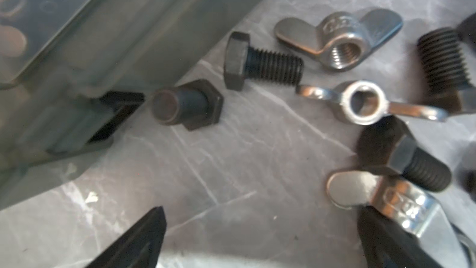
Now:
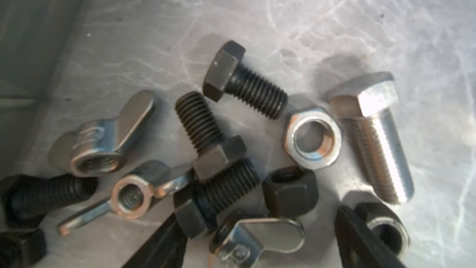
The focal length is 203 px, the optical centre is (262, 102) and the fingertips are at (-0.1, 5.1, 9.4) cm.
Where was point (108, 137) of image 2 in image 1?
[363, 33]
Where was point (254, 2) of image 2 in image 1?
out of view
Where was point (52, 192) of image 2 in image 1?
[282, 64]
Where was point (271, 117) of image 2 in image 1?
out of view
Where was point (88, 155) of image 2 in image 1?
[355, 38]
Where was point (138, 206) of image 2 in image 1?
[365, 114]
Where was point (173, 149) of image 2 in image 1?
[382, 78]
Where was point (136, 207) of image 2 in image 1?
[363, 114]
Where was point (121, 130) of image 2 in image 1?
[372, 33]
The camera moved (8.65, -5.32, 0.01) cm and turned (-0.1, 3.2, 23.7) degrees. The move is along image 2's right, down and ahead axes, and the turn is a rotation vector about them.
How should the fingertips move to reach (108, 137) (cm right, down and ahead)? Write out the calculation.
Same point in image 1: (363, 33)
Lens distortion: small
Corrected for the turn = (363, 33) rotated by (0.1, -3.2, -23.7) degrees = (314, 2)
Parallax in x = 314 − 108 = 206 px
Pixels from centre = 314 − 262 = 52 px
Depth = (focal length × move right − pixels from centre × move ahead) / parallax = (203 × 8.65 − 52 × 0.01) / 206 = (1755.95 − 0.52) / 206 = 1755.43 / 206 = 8.5 cm
Right of the camera = (x − centre x) × depth / focal length = (108 − 262) × 8.5 / 203 = -6.4 cm
Down from the camera = (y − centre y) × depth / focal length = (137 − 102) × 8.5 / 203 = 1.5 cm
From the fingertips = (right, down, depth) − fingertips = (-6.4, 1.5, 8.5) − (-0.1, 5.1, 9.4) = (-6.3, -3.6, -0.9) cm
If I closed now, would that point be between the fingertips? no
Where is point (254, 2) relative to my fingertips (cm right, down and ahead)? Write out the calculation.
Same point in image 1: out of view, so can't triangulate
Depth ≈ 9.6 cm
Right of the camera ≈ -0.4 cm
Down from the camera ≈ -4.4 cm
From the fingertips = (right, down, depth) − fingertips = (-0.4, -4.4, 9.6) − (-0.1, 5.1, 9.4) = (-0.3, -9.5, 0.2) cm
If I closed now, would that point be between the fingertips? no
